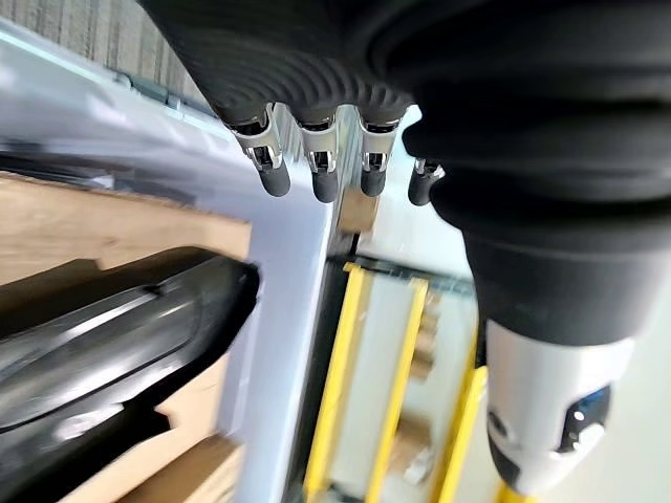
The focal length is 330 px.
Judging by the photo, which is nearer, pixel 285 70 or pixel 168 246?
pixel 285 70

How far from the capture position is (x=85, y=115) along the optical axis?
14.6cm

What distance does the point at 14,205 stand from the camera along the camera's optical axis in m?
0.179

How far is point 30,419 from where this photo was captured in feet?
0.644

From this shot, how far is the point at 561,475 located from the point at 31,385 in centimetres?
26.1

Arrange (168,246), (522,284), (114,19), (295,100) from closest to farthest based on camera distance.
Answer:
(522,284) < (295,100) < (168,246) < (114,19)

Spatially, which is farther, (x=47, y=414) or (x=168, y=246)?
(x=168, y=246)

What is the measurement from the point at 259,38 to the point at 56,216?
0.209 meters

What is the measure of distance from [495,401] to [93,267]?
0.263 metres

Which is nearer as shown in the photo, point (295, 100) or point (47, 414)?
point (295, 100)

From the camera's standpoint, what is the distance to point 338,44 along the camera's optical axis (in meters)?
0.062

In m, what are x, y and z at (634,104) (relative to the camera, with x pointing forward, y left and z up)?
(0.045, -0.040, 0.023)

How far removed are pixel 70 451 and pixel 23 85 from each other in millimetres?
238

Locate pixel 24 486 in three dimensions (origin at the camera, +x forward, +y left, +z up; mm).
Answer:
(203, 202, -137)

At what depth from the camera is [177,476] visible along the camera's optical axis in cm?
36.1

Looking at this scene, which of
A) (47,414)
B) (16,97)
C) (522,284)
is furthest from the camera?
(47,414)

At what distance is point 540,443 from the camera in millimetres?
75

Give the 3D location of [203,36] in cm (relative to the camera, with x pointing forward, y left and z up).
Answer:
(6.6, 2.8, 4.7)

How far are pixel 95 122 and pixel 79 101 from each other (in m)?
0.015

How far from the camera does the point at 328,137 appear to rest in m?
0.145

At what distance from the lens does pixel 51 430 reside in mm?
212

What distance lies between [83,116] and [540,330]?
0.632 ft

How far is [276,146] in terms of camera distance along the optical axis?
0.144 m
